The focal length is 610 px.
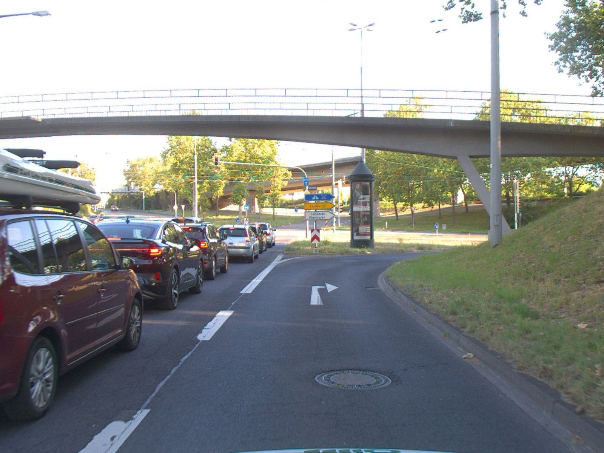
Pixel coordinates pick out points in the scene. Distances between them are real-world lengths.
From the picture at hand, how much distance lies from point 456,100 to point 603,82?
36.9ft

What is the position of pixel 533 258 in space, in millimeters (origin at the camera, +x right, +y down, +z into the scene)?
(5464, 709, 14234)

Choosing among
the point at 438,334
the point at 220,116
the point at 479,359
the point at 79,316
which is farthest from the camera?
the point at 220,116

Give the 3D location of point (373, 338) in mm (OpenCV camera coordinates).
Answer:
(947, 1404, 7994)

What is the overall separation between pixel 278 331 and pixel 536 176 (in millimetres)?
75744

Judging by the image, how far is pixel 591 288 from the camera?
9.96m

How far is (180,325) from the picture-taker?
29.4 ft

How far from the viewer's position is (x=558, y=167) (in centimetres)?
7877

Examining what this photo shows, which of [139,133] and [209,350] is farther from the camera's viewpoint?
[139,133]

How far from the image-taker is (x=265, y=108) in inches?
1152

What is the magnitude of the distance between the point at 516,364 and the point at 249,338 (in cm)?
342

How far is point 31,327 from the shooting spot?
4.69 meters

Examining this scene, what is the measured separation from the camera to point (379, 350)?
726 cm

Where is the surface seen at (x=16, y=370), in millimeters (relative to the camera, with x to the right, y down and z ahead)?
(-2075, 995, 4505)

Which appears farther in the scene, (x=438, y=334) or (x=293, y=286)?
(x=293, y=286)

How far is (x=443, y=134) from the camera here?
28.2 meters

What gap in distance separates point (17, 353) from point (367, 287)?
11.1 m

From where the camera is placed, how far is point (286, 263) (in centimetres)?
2376

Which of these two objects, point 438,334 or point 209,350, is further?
point 438,334

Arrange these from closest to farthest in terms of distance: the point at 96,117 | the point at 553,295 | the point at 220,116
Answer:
the point at 553,295 → the point at 220,116 → the point at 96,117

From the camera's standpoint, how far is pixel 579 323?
26.1 ft

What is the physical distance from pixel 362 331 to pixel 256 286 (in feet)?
20.7

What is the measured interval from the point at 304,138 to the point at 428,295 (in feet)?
64.8
